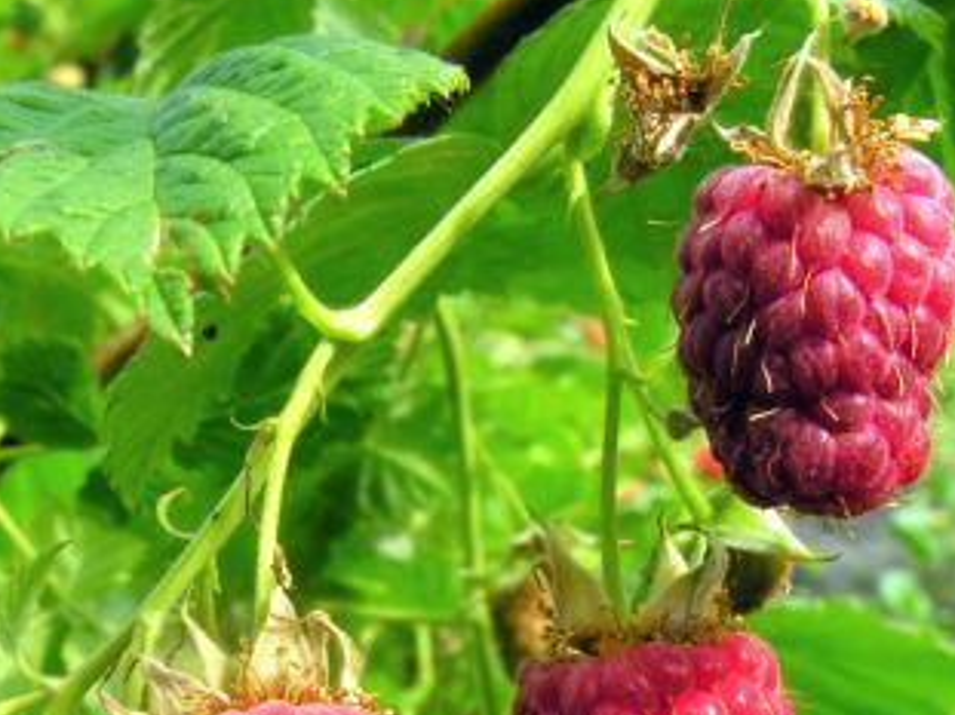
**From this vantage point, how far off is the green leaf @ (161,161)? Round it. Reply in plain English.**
24 cm, roughly.

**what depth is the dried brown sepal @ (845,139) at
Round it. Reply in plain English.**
The dried brown sepal @ (845,139) sits about 23 cm away.

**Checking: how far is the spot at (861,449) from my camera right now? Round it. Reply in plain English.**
Around 23 cm.

